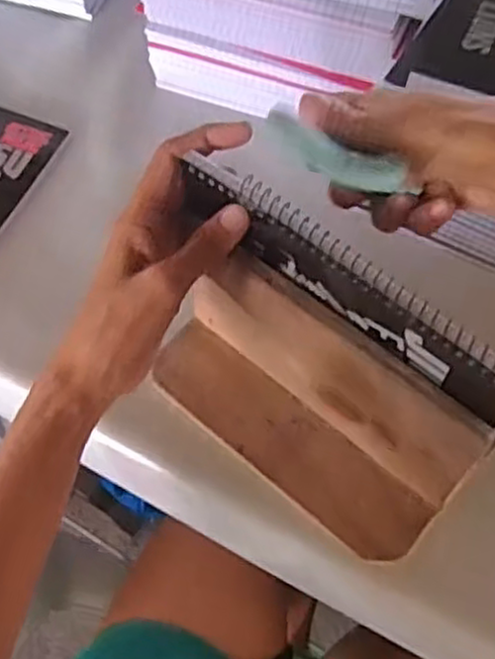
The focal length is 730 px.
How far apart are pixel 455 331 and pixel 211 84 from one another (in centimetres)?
34.2

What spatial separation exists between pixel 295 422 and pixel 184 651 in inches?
9.13

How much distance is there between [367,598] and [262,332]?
0.553 ft

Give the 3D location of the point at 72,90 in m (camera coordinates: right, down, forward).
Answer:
(-0.142, -0.192, 0.583)

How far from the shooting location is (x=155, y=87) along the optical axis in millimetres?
592

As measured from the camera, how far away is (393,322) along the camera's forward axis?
33.8 cm

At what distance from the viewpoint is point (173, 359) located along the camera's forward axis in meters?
0.478

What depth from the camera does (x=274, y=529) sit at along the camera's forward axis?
0.443 meters

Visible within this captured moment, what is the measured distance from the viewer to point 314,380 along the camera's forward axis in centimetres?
42.0

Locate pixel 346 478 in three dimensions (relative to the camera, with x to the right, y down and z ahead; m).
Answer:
(0.059, 0.091, 0.445)

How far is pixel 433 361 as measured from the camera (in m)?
0.347

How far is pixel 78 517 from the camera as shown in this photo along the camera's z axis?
3.922 ft

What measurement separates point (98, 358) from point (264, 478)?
0.145 m

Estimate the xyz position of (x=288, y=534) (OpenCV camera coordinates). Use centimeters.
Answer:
(2.4, 12.4, 44.0)

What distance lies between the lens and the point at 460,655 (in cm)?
42.2

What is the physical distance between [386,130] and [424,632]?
0.286 metres

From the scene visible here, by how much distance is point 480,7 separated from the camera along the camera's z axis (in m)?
0.440
